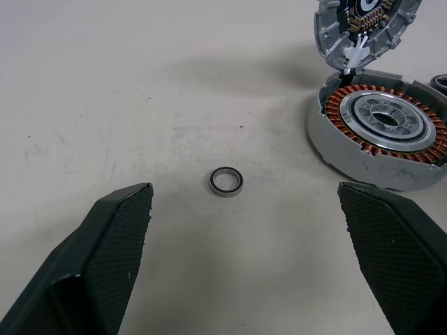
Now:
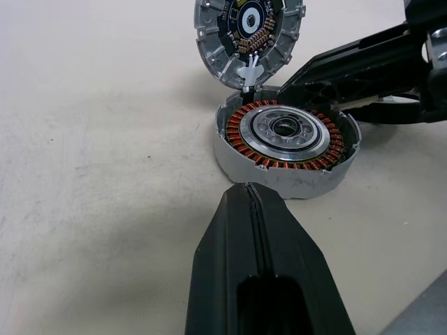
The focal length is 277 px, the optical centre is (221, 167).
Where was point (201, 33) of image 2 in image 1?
[323, 6]
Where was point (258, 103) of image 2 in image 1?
[356, 87]
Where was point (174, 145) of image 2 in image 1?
[265, 118]
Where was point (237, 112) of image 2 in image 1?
[335, 93]
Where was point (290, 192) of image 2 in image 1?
[388, 182]
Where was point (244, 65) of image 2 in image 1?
[351, 45]
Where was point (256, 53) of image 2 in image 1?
[365, 33]
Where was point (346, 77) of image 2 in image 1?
out of view
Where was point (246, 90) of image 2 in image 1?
[347, 72]
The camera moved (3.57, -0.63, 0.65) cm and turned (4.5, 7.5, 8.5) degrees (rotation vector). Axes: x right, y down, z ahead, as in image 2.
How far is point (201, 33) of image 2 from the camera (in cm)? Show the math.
Match in image 1: (323, 6)
Lens distortion: small
Corrected for the turn = (323, 6) rotated by (-4.5, -7.5, -8.5) degrees = (259, 29)
Parallax in x = 259 - 201 = 58 px
Pixels from centre = 259 - 221 = 38 px
Depth = (focal length · move right - pixels from centre · move ahead) / parallax = (277 · 3.57 - 38 · 0.65) / 58 = (988.89 - 24.7) / 58 = 964.19 / 58 = 16.6 cm
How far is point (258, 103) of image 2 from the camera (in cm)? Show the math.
Match in image 1: (356, 87)
Lens distortion: small
Corrected for the turn = (356, 87) rotated by (-4.5, -7.5, -8.5) degrees = (301, 98)
Parallax in x = 301 - 258 = 43 px
Pixels from centre = 301 - 221 = 80 px
Depth = (focal length · move right - pixels from centre · move ahead) / parallax = (277 · 3.57 - 80 · 0.65) / 43 = (988.89 - 52) / 43 = 936.89 / 43 = 21.8 cm
